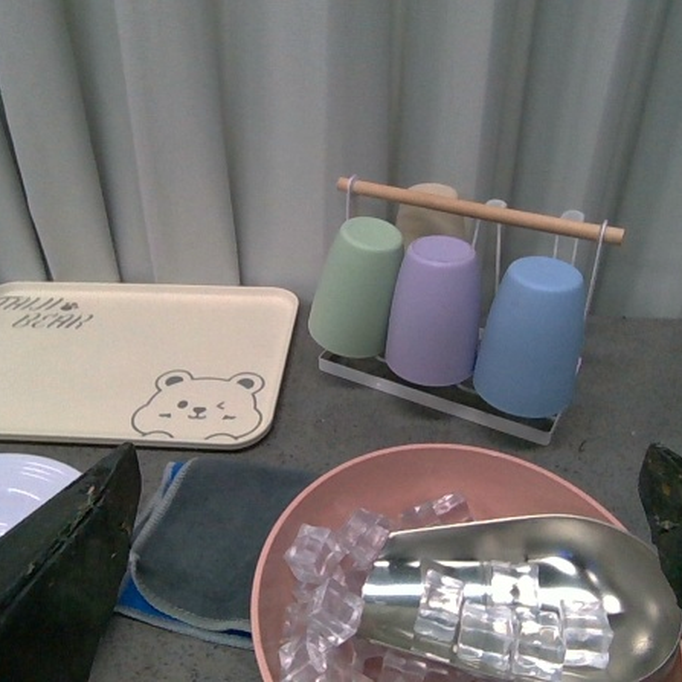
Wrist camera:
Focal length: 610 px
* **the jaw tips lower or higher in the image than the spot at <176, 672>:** higher
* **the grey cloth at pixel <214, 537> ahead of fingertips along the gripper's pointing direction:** 8 inches
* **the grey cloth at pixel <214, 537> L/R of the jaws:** left
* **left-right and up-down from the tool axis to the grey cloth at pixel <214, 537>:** 3 inches to the left and 11 inches down
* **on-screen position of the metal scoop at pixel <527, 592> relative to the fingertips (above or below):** below
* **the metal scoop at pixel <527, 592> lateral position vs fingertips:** 4 inches to the right
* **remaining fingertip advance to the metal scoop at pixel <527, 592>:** 5 inches
